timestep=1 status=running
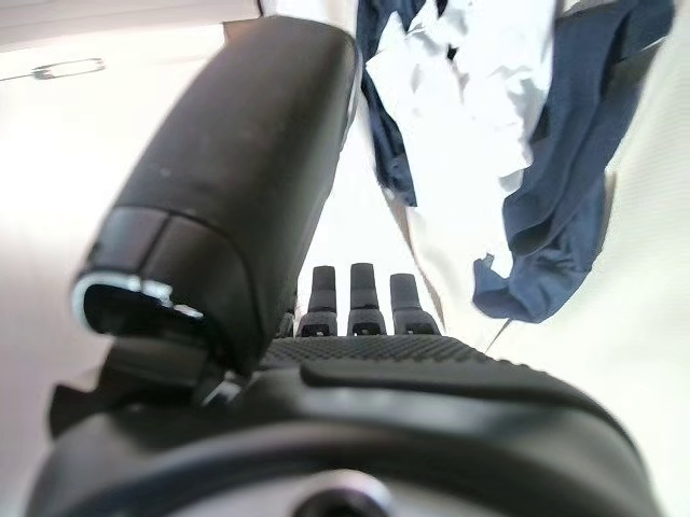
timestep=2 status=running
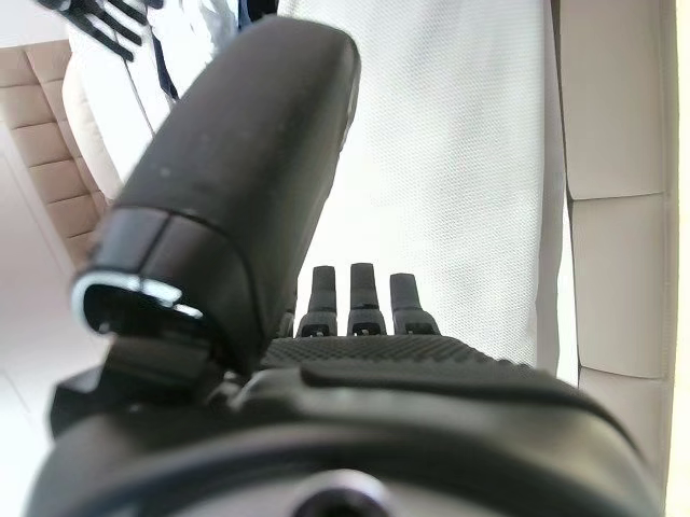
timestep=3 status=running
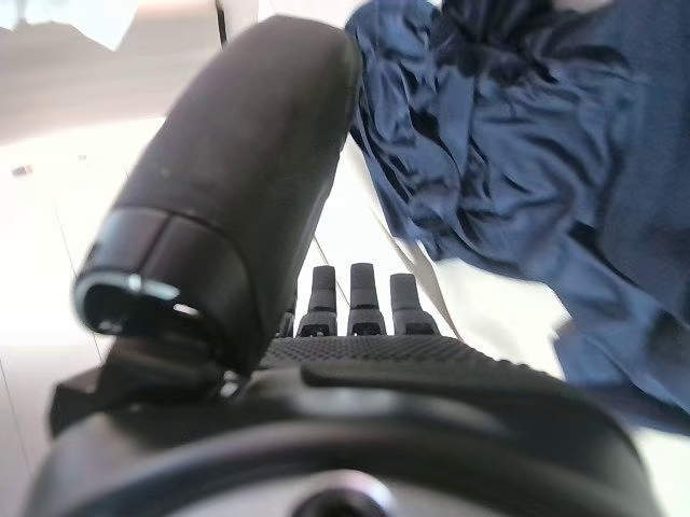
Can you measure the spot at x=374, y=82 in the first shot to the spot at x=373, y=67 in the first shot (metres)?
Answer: Around 0.021 meters.
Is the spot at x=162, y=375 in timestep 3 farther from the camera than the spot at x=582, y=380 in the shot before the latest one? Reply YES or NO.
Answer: NO.
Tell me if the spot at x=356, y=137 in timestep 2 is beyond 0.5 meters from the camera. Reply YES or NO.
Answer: NO.
